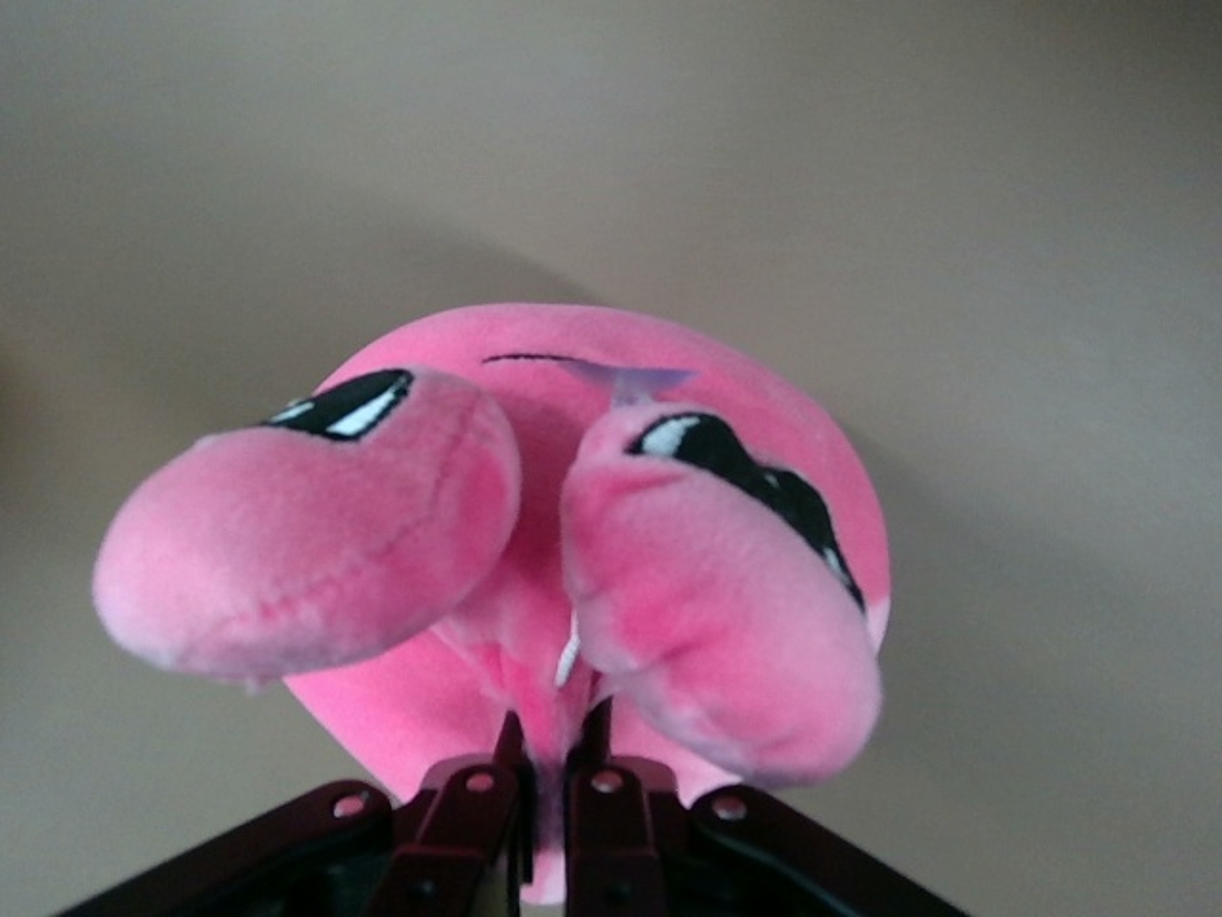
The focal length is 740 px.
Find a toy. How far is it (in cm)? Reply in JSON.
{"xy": [537, 511], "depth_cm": 13.5}
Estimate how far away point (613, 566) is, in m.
0.102
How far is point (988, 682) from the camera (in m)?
0.345
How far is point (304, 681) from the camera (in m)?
0.171
